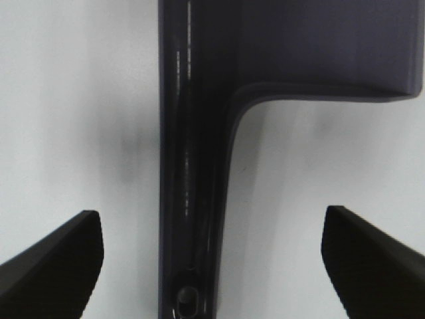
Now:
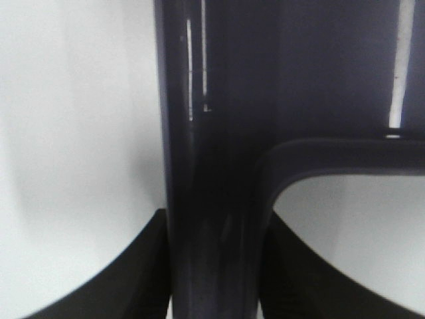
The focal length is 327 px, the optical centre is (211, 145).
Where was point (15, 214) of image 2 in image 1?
out of view
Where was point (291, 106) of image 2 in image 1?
[234, 34]
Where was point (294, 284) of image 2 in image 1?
on the gripper
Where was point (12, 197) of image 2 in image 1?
out of view
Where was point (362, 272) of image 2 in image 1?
[271, 183]
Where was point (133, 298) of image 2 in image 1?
on the gripper
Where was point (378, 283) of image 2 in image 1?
[282, 193]
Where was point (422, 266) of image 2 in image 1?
[314, 182]
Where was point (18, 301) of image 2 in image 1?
out of view
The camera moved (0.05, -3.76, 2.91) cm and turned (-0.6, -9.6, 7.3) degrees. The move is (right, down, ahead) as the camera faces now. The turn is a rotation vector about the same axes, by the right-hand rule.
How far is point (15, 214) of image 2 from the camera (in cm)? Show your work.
Same point in image 1: out of view, so can't triangulate
Depth by eye ≈ 12.3 cm
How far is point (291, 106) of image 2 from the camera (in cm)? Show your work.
Same point in image 1: (234, 34)
Lens distortion: small
Without the rotation = (234, 34) rotated by (0.6, 9.6, -7.3) degrees = (275, 22)
Disparity in y = 22 - 106 = -84 px
Pixels from centre = 22 - 145 = -123 px
Depth = (focal length * move down - pixels from centre * move ahead) / disparity = (327 * (-3.76) - (-123) * 2.91) / (-84) = (-1229.52 - (-357.93)) / (-84) = -871.59 / (-84) = 10.4 cm
